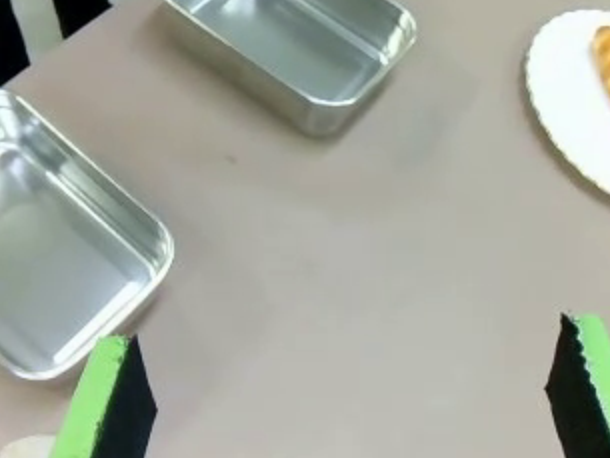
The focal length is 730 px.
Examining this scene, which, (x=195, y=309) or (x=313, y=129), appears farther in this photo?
(x=313, y=129)

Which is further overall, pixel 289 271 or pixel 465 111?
pixel 465 111

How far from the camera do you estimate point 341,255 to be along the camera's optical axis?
0.51m

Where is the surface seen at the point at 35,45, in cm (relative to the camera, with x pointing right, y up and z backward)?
(-65.1, 43.3, -162.4)

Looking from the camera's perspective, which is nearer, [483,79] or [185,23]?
[185,23]

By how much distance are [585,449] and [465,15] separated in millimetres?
577

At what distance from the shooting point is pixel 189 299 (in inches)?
18.59

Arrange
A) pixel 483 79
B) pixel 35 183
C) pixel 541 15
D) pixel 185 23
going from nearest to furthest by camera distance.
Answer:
1. pixel 35 183
2. pixel 185 23
3. pixel 483 79
4. pixel 541 15

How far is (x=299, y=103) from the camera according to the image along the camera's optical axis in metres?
0.51

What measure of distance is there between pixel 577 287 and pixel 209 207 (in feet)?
0.92

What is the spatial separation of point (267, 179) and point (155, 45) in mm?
148

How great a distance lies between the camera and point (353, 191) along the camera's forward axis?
53.0 cm

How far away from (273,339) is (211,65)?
0.22 metres

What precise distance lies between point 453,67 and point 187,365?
336 mm

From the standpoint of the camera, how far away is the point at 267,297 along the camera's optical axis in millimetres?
482

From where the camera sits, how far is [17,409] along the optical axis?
417 mm

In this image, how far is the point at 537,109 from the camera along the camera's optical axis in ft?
1.89

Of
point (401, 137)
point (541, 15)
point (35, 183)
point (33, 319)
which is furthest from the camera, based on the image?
point (541, 15)

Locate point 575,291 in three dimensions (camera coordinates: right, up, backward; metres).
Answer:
(0.203, -0.050, -0.523)

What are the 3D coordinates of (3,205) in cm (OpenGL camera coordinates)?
(-20.9, 1.3, -47.5)

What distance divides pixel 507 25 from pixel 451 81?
10.0 centimetres

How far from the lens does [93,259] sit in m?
0.47

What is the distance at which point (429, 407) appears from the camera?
466 mm
